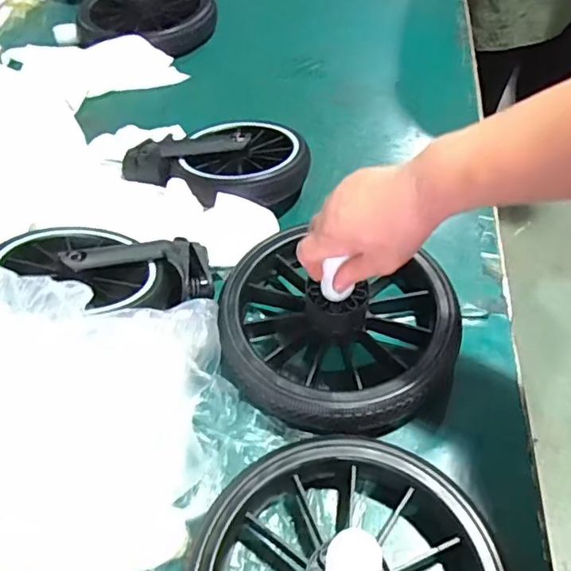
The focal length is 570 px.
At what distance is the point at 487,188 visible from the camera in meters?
0.368

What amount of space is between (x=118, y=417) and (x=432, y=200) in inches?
12.50

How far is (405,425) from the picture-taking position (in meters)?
0.508

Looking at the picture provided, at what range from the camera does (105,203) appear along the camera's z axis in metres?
0.678

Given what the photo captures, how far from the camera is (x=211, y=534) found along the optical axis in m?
0.420

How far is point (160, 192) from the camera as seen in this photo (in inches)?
25.13

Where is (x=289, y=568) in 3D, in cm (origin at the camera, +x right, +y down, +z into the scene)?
(0.3, 21.7, 43.7)

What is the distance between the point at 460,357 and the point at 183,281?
0.274m

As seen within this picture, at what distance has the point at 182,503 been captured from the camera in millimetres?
452

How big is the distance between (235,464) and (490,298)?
0.306 metres

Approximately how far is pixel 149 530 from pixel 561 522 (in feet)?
3.215

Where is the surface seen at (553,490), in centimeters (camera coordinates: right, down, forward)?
(54.9, 41.9, 116.5)

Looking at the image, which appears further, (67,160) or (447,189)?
(67,160)

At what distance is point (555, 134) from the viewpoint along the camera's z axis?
340 millimetres

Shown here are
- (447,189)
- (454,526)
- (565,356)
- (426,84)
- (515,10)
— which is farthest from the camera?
(565,356)

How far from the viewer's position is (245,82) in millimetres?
853

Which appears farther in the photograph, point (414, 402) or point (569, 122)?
point (414, 402)

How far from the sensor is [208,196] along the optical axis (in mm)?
621

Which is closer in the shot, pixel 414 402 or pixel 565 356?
pixel 414 402

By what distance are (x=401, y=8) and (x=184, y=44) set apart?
35.9cm

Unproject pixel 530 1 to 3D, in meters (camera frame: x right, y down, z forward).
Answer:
(0.463, -0.537, 1.076)

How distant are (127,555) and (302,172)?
417 mm

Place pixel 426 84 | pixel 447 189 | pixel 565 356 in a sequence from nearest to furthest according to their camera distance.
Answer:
pixel 447 189 → pixel 426 84 → pixel 565 356
